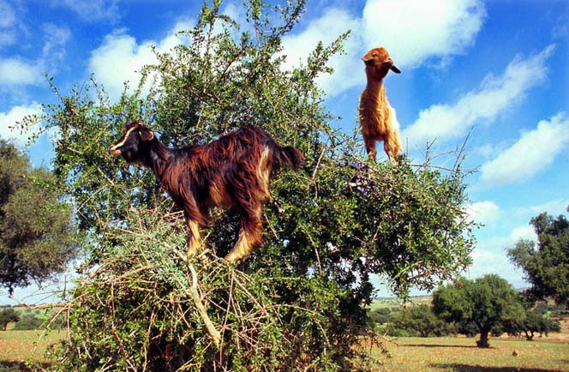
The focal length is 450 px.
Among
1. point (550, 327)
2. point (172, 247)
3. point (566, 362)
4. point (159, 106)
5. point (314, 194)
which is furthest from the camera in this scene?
point (550, 327)

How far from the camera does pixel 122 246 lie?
433 centimetres

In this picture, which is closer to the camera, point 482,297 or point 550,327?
point 482,297

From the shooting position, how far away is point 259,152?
387 centimetres

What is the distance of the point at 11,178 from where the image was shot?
1545cm

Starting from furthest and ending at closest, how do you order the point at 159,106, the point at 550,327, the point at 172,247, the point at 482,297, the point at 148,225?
1. the point at 550,327
2. the point at 482,297
3. the point at 159,106
4. the point at 148,225
5. the point at 172,247

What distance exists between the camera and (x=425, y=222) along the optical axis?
212 inches

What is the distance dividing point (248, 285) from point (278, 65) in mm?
3478

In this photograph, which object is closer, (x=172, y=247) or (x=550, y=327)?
(x=172, y=247)

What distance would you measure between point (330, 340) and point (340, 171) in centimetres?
212

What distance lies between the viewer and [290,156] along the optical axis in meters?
3.96

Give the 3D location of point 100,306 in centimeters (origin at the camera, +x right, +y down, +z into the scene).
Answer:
(-161, 105, 395)

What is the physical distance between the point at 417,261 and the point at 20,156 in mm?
15868

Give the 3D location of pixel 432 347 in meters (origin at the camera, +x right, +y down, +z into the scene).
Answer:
(10.42, 11.38, 31.88)

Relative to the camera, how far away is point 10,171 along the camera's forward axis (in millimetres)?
15469

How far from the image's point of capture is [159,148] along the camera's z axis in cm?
400

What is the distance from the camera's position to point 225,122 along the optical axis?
6.19 m

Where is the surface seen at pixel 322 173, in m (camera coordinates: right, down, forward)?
(0.46, -0.15, 5.47)

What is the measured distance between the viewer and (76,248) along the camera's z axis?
15828 millimetres

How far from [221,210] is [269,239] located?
0.66m

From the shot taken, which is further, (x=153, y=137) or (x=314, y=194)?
(x=314, y=194)

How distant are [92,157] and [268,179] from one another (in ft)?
10.3

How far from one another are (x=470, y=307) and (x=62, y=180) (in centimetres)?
3515
